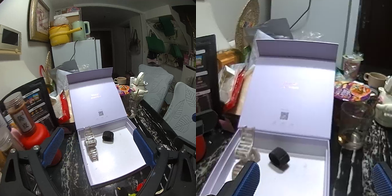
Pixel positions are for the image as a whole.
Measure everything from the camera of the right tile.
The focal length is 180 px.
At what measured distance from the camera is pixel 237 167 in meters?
0.350

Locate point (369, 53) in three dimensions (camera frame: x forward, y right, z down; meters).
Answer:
(3.514, 1.600, -0.993)

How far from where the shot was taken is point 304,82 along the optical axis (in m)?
0.453

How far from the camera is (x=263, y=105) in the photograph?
1.432ft

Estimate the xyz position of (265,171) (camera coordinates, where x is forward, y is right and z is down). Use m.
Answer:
(0.369, -0.066, 0.162)

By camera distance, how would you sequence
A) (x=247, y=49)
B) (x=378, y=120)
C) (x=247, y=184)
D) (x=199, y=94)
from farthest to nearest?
(x=247, y=49) > (x=378, y=120) > (x=199, y=94) > (x=247, y=184)

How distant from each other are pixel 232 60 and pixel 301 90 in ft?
1.108

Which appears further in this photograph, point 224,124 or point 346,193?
point 224,124

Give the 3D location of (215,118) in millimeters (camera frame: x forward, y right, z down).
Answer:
(153, -74, 18)

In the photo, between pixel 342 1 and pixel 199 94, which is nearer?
pixel 199 94

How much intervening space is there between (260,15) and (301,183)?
1010 millimetres

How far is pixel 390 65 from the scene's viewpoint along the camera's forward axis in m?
3.423

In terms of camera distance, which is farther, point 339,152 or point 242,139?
point 339,152

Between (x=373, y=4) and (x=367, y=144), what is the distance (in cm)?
359.3

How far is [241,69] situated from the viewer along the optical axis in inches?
20.19

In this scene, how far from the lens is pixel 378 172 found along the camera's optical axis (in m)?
0.105

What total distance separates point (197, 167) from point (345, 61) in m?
0.707

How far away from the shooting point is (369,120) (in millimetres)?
381

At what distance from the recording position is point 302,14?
3.018ft

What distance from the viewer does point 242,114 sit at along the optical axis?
432 millimetres

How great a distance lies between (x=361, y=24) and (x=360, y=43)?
0.423 m

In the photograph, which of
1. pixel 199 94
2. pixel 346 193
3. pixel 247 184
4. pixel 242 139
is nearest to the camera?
pixel 247 184

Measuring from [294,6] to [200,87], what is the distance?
0.750m
